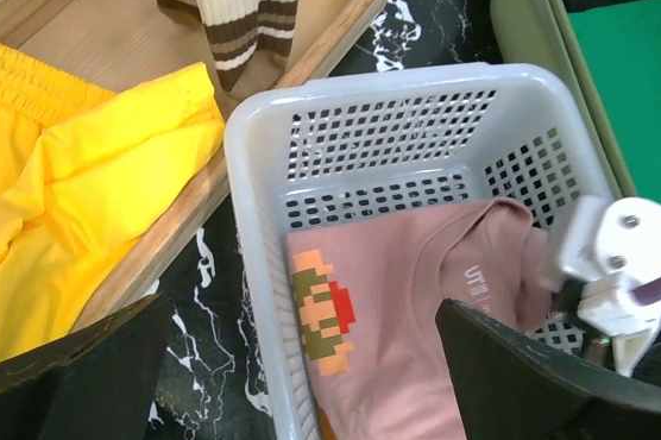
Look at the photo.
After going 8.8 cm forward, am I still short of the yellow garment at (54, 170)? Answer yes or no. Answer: Yes.
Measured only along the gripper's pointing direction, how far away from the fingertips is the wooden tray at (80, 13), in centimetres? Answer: 34.2 cm.
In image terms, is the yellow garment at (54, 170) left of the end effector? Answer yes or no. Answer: Yes.
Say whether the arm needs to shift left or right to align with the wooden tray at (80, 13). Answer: Left.
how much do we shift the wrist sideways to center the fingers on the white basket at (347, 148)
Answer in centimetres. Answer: Right: 2.7 cm.
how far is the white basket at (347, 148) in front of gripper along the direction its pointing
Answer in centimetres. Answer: 20.6 cm.
